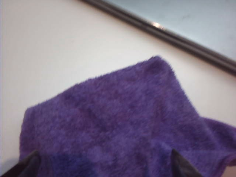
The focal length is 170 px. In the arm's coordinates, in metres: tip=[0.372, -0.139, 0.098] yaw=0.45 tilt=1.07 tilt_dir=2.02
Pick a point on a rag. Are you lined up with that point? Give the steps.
Rag: at (111, 118)
Spot straight below the gripper: (106, 163)
Offset right in the picture ≈ 0.000 m
Offset up in the picture ≈ 0.033 m
Picture right, in the arm's axes = (cos(yaw), sin(yaw)) = (cos(0.45), sin(0.45)) = (0.900, 0.435)
Picture up, in the arm's axes = (-sin(yaw), cos(yaw)) = (-0.435, 0.900)
Move = offset right × picture right + offset up × picture up = 0.000 × (0.900, 0.435) + 0.033 × (-0.435, 0.900) = (-0.014, 0.030) m
New position = tip + move = (0.372, -0.139) + (-0.014, 0.030) = (0.358, -0.109) m
Length of the move = √((-0.014)² + 0.030²) = 0.033 m
Lined up (within 0.02 m)? 0.033 ≥ 0.02, so no
